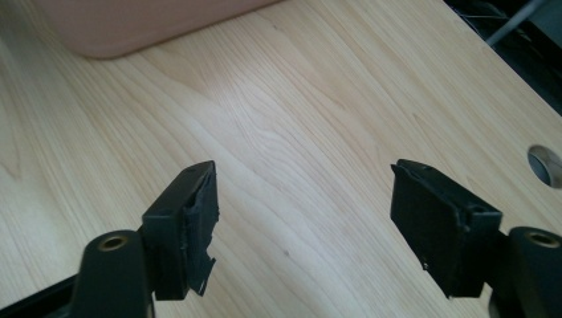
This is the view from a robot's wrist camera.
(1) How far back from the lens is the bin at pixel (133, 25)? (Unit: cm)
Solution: Somewhere near 20.8 cm.
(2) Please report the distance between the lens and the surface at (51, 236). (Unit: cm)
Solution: 16.5 cm or so.
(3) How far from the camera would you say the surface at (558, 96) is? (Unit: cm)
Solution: The depth is 145.5 cm.
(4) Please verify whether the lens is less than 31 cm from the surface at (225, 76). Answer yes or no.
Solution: yes
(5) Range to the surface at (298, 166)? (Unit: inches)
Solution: Roughly 8.8 in from the viewpoint.
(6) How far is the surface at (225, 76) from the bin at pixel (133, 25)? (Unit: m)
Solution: 0.075 m
